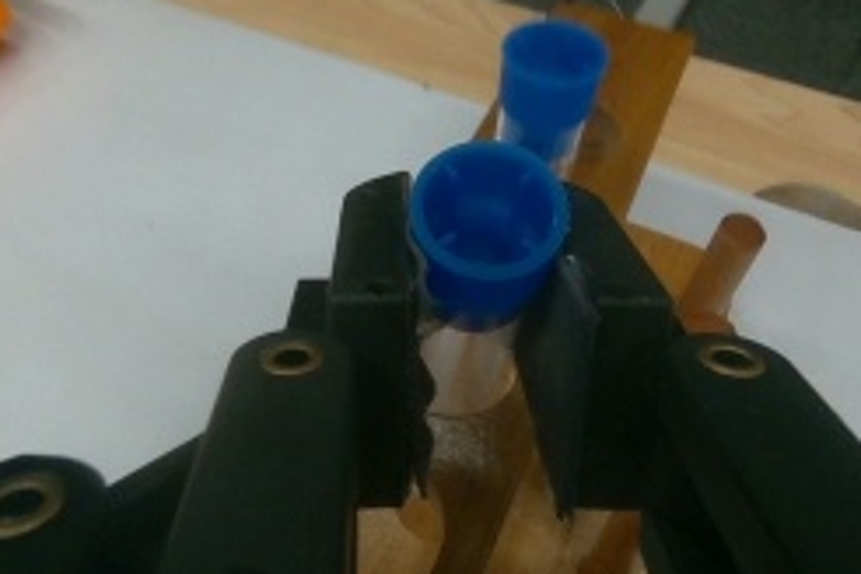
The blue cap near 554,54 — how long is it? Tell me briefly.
Best guess, 2.1 centimeters.

